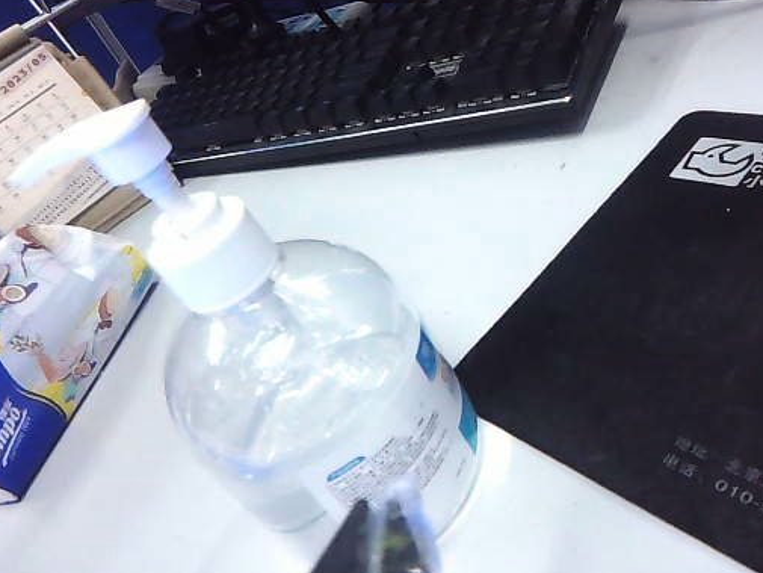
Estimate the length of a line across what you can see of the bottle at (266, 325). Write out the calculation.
Actual size ≈ 13.2 cm
Edge pixels: (118, 108), (380, 493)
Size in the image = sqrt((380 - 118)^2 + (493 - 108)^2) = 466 px
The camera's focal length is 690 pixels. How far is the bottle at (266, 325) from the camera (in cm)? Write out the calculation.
Depth = focal length * actual size / size in the image = 690 * 13.2 / 466 = 19.5 cm
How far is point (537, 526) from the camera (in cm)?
22.6
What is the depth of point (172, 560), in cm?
27.1
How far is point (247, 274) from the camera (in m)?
0.19
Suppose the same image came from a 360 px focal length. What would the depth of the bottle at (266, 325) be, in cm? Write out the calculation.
Depth = focal length * actual size / size in the image = 360 * 13.2 / 466 = 10.2 cm
